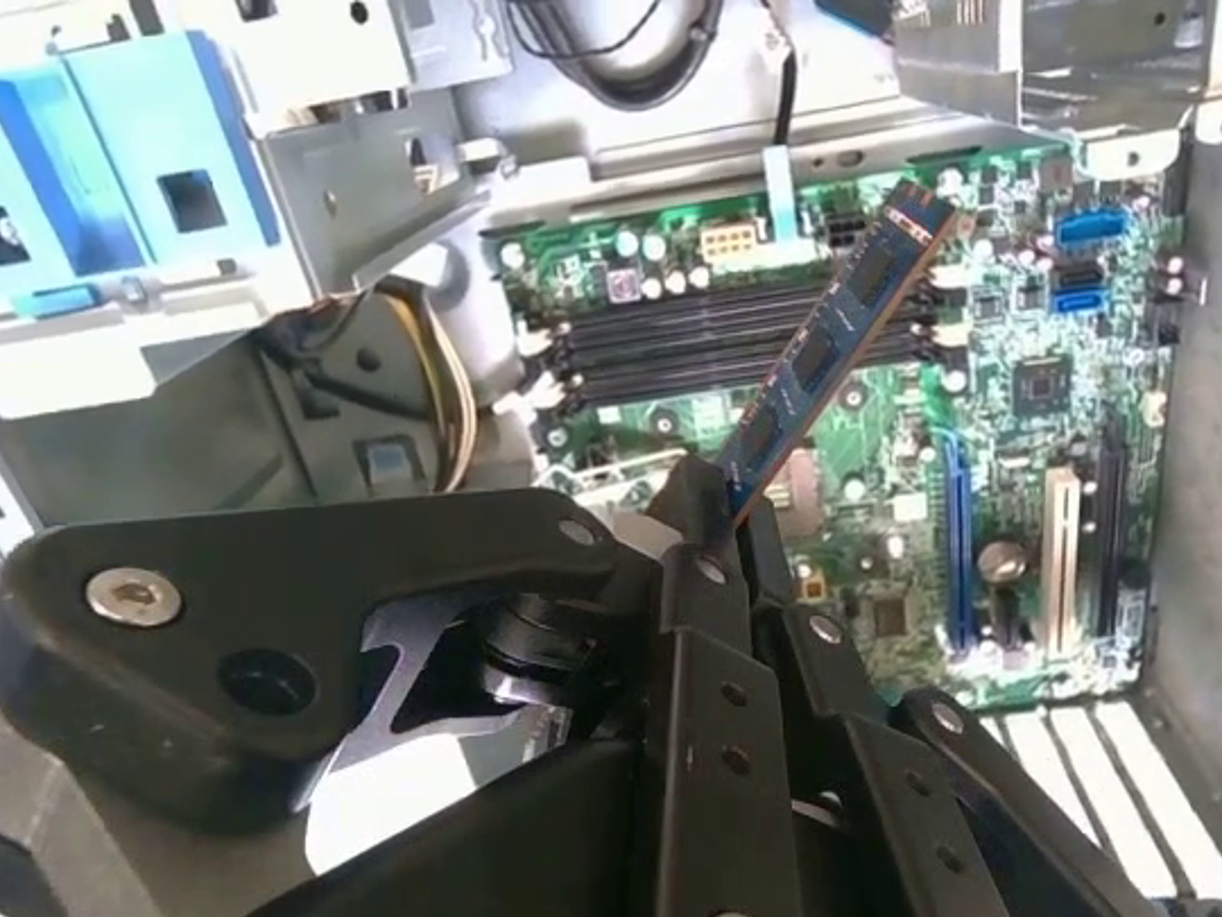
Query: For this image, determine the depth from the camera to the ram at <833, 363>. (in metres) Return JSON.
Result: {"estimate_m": 0.135}
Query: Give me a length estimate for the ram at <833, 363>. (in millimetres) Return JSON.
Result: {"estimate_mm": 54}
